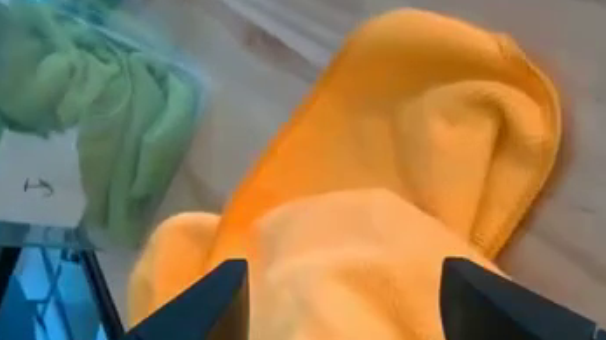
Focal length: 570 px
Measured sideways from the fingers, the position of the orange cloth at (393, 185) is 2.8 centimetres to the right.
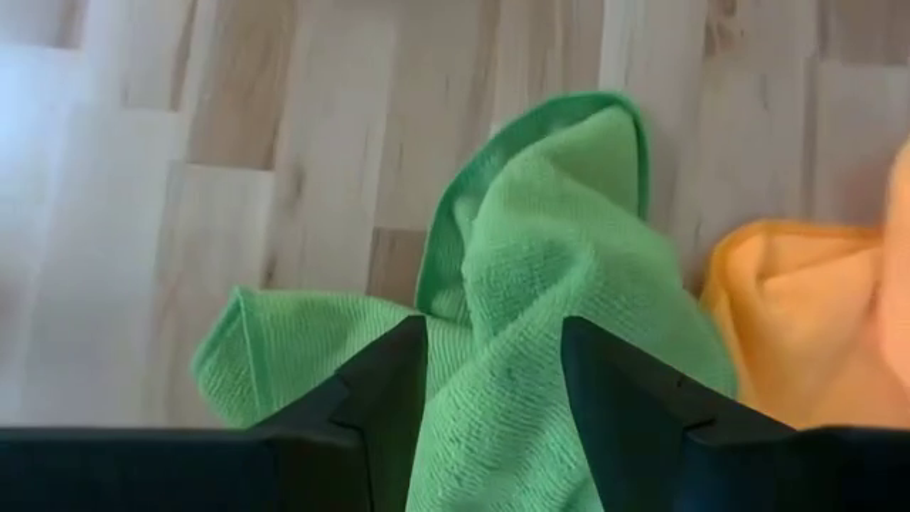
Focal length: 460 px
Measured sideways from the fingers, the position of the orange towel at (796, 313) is 11.9 centimetres to the right.
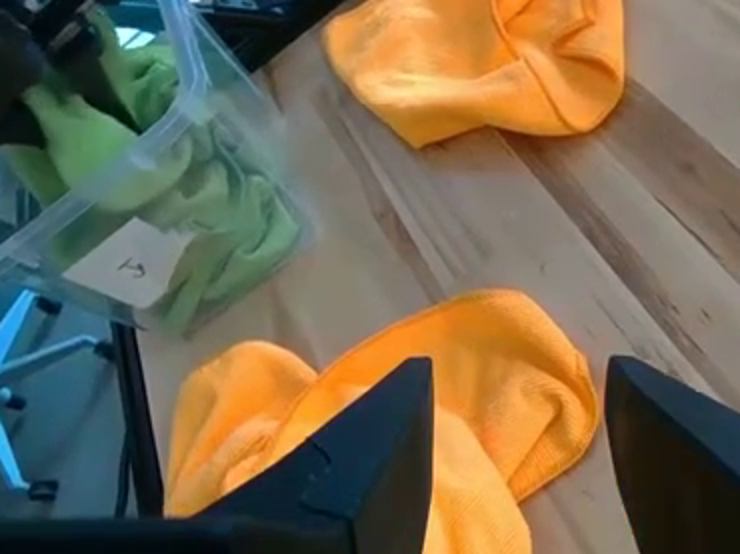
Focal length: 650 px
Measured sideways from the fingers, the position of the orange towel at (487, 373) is 0.1 centimetres to the left.
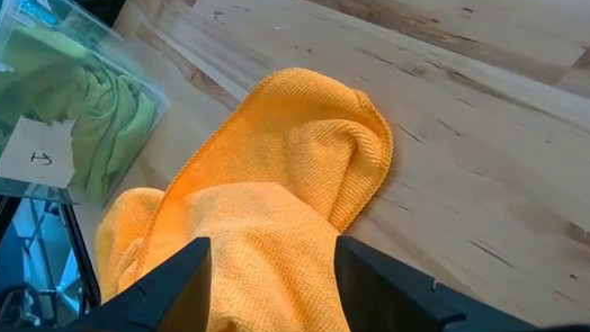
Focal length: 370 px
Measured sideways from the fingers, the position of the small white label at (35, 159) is 19.4 centimetres to the left.
